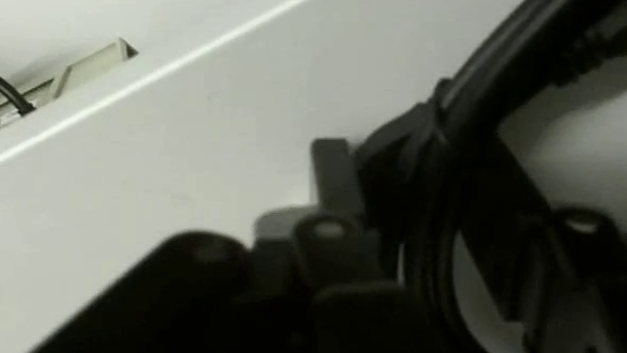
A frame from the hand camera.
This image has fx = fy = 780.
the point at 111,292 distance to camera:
4.2 inches.
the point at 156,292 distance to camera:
4.2 inches.
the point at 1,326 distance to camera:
8.1 inches.
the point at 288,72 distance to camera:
6.7 inches.
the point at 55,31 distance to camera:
20.6 inches.
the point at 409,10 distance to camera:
6.4 inches.
